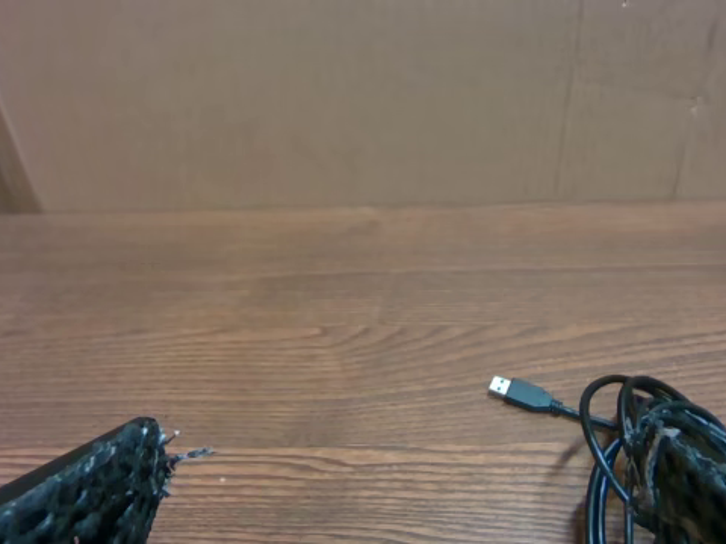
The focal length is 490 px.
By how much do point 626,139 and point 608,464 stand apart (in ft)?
1.49

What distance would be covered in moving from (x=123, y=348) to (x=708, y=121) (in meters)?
0.65

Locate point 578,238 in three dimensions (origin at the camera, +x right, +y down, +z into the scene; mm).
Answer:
(231, -37, 507)

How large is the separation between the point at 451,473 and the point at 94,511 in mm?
232

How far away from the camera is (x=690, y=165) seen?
21.94 inches

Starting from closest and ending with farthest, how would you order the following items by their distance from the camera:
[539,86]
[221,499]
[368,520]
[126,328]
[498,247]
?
[368,520] < [221,499] < [126,328] < [498,247] < [539,86]

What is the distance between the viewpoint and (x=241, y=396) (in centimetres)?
35.0

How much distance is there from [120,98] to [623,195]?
0.62 m

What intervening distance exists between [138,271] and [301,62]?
284mm

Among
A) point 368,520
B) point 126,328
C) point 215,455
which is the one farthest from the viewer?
point 126,328

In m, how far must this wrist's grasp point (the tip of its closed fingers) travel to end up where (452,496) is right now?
0.20

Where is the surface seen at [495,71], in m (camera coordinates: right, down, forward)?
(0.148, -0.224, 0.535)

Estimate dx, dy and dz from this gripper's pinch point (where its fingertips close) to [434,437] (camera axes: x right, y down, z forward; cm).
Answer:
(3.7, 6.8, 20.6)

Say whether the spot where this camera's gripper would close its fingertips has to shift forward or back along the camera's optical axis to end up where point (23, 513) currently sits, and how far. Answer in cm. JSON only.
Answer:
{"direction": "back", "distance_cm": 2.9}

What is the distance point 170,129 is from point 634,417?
57.6 centimetres

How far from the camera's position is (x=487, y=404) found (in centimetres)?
31.9

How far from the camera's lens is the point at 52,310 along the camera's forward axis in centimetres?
47.1

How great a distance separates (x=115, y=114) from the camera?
60.8 centimetres

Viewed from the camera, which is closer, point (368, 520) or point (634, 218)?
point (368, 520)

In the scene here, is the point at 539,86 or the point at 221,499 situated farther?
the point at 539,86

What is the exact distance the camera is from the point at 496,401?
32.1 cm

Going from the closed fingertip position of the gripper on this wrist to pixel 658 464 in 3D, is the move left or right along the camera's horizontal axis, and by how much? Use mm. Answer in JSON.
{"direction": "right", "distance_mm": 46}

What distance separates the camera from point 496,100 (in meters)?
0.55

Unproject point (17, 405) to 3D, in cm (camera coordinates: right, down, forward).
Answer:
(-24.0, 9.3, 36.4)

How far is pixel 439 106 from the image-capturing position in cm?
56.0

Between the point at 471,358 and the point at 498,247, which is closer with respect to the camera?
the point at 471,358

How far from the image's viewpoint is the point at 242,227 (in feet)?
1.95
